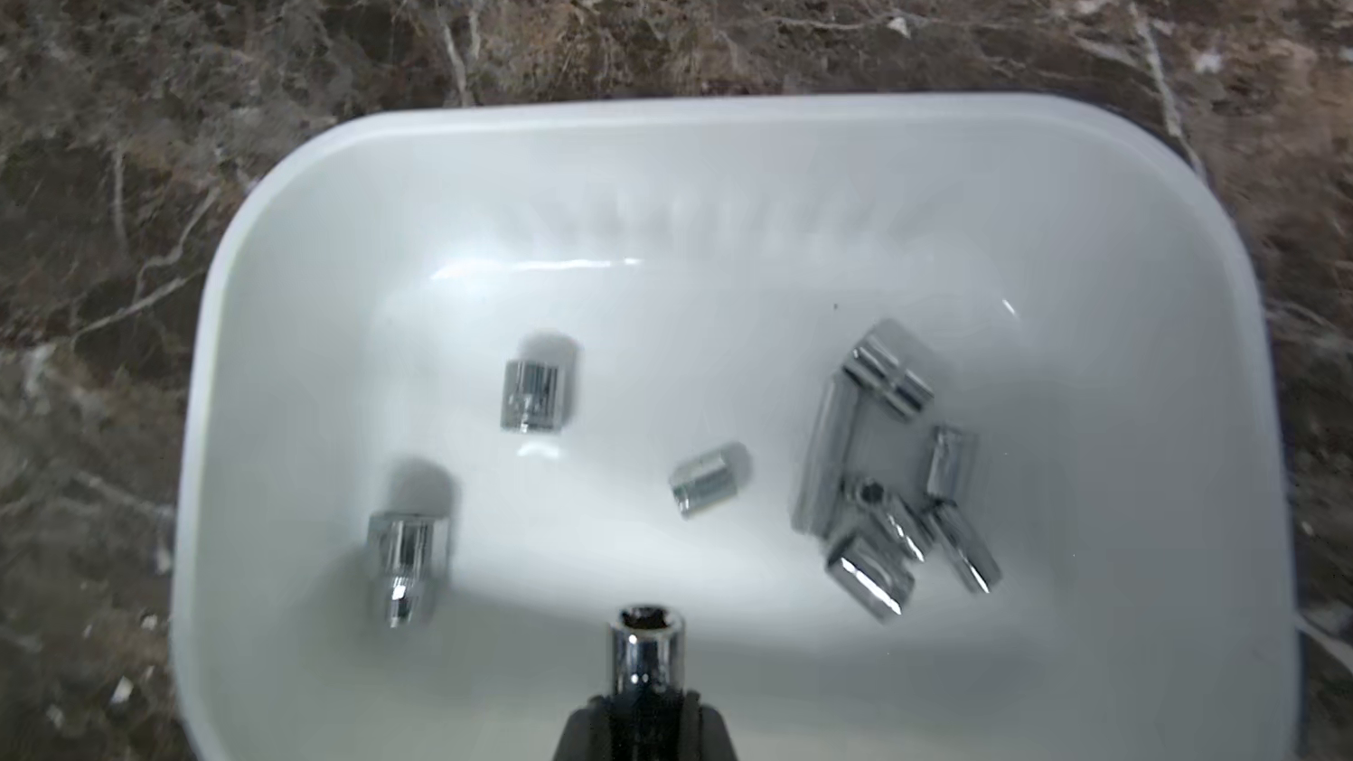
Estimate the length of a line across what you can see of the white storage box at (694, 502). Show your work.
Real size ≈ 24.5 cm
Opposite edges: (180, 502), (1284, 502)
Size in the image = 1284 − 180 = 1104 px
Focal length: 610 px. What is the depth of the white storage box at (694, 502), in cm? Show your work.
Depth = focal length × real size ÷ size in the image = 610 × 24.5 ÷ 1104 = 13.5 cm
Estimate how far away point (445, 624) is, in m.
0.20
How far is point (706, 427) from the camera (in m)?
0.20
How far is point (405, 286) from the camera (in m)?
0.21
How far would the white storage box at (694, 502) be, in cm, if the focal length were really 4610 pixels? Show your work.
Depth = focal length × real size ÷ size in the image = 4610 × 24.5 ÷ 1104 = 102.3 cm
